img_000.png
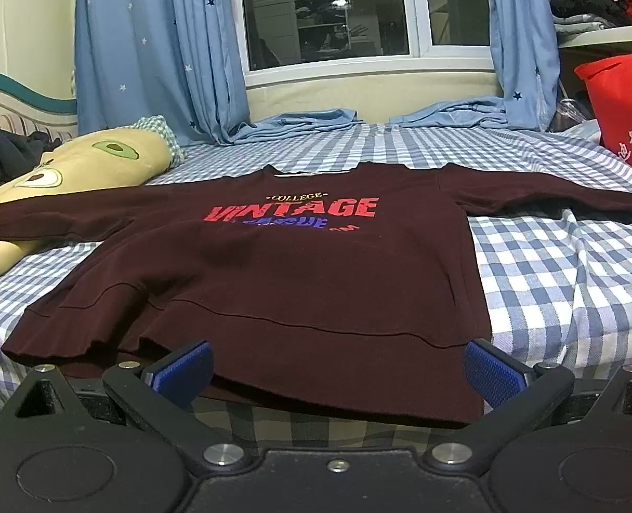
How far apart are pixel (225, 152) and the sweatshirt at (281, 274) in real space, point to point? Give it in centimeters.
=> 116
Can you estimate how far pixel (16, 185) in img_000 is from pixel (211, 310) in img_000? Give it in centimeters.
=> 72
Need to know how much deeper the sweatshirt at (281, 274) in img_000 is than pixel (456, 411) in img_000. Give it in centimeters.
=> 14
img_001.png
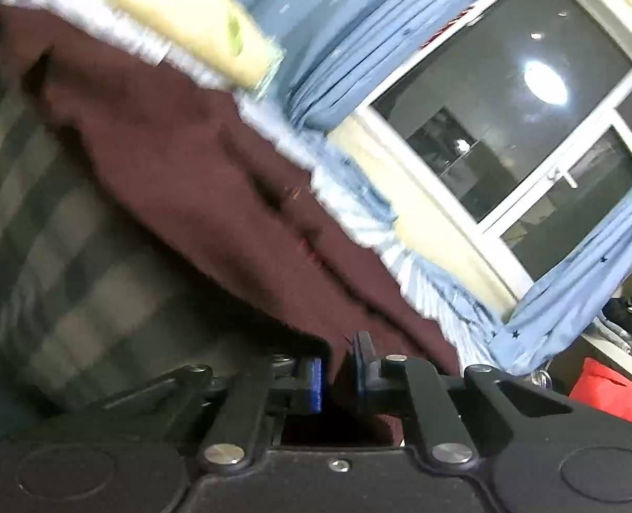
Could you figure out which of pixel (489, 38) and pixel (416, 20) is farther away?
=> pixel (489, 38)
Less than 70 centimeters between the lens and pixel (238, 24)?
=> no
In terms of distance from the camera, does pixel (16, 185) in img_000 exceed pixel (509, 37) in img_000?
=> no
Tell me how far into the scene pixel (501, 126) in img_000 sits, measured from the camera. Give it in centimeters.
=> 122
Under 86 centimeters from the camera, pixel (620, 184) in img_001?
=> no
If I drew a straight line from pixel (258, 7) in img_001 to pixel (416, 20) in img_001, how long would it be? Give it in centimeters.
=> 80
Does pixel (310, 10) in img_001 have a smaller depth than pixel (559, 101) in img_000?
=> no
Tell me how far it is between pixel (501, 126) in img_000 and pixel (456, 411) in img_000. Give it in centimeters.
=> 130
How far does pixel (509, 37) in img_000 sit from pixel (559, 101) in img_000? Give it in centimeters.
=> 33
